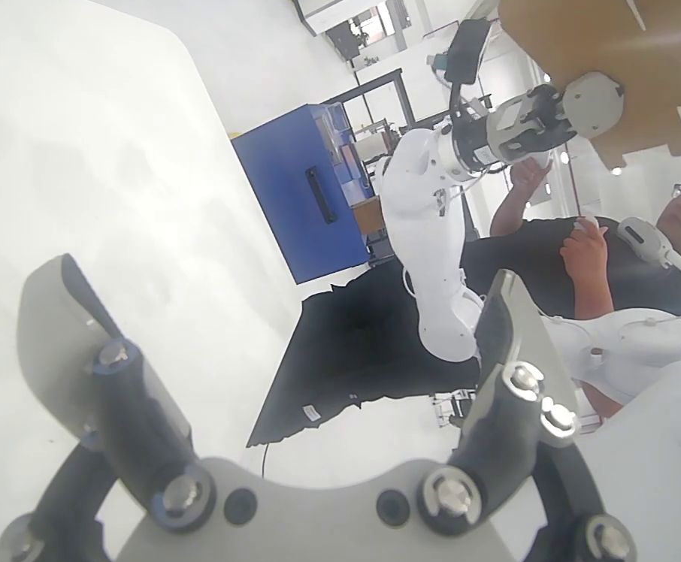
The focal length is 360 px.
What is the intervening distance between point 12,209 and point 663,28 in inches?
21.43

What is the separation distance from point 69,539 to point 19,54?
437mm

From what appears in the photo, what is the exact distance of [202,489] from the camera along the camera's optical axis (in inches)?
2.33

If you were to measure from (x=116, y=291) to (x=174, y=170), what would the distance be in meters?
0.221

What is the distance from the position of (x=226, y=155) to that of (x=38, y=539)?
68.2cm

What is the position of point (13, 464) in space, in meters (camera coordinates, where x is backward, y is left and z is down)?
(-0.227, 0.223, 0.127)

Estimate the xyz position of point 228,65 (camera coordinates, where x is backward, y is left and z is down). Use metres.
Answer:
(-2.555, 0.843, -1.630)

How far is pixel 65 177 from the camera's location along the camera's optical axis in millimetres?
322

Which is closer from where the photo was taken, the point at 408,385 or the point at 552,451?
the point at 552,451

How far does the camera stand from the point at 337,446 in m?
2.465

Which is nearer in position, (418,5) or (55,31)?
(55,31)

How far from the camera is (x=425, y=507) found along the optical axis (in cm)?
5.8

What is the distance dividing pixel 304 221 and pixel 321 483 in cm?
178.3

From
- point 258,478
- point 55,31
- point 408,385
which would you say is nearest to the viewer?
point 258,478

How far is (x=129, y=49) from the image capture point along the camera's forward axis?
462 mm

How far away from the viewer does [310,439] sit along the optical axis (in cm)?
215.2

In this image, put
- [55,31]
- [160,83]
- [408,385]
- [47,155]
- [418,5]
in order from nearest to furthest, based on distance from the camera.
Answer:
1. [47,155]
2. [55,31]
3. [160,83]
4. [408,385]
5. [418,5]

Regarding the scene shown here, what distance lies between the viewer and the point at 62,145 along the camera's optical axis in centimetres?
32.5

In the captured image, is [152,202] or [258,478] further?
[152,202]

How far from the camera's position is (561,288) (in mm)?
819

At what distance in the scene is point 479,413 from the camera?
79 mm

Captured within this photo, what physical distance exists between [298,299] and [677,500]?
63.7 cm

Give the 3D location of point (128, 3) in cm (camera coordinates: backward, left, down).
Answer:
(-157.4, 104.5, -137.1)
